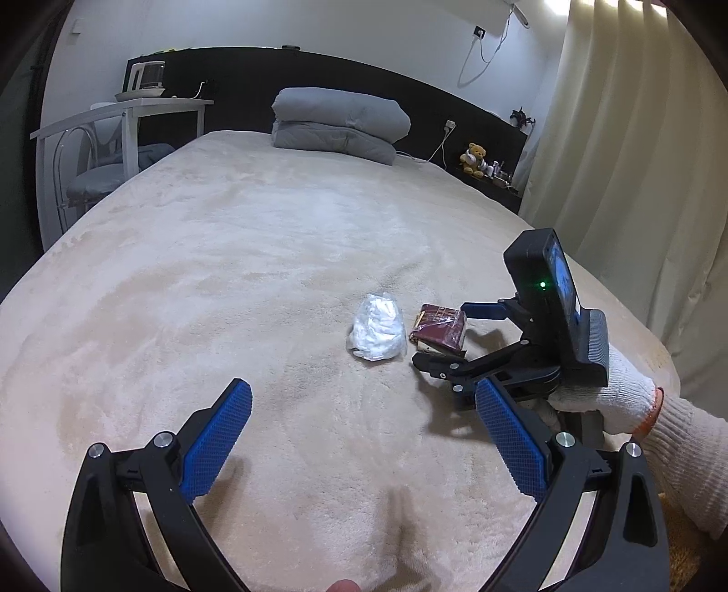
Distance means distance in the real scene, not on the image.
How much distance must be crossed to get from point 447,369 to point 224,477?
177 mm

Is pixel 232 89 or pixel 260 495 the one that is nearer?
pixel 260 495

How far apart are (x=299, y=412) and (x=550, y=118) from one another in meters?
2.34

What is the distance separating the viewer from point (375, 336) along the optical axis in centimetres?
23.8

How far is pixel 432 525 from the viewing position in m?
0.14

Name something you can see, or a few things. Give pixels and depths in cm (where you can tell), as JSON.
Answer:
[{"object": "folded grey duvet", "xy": [339, 122], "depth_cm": 112.7}, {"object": "crumpled clear-white plastic bag", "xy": [377, 332]}, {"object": "cream bed cover", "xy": [255, 254], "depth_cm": 32.2}, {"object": "teddy bear", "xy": [473, 159], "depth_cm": 176.7}, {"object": "black headboard", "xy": [455, 105], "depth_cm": 157.1}]

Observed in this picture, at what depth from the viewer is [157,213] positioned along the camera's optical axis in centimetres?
35.5

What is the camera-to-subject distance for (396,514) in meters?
0.14

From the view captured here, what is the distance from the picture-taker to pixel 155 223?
1.078 ft

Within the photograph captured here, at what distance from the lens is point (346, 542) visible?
0.12 meters

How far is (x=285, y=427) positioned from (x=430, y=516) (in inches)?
4.52

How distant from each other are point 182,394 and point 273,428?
6.8cm

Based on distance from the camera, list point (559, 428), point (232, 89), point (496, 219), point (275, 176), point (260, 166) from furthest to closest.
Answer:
point (232, 89), point (496, 219), point (260, 166), point (275, 176), point (559, 428)

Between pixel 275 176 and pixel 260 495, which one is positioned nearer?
pixel 260 495

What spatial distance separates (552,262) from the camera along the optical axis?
14.9cm

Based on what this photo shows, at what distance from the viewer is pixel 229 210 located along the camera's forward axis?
417mm

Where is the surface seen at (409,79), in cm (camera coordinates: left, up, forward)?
(-28.9, 147.3, 139.9)

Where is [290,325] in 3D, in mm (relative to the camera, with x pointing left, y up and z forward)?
(67, -19, 244)
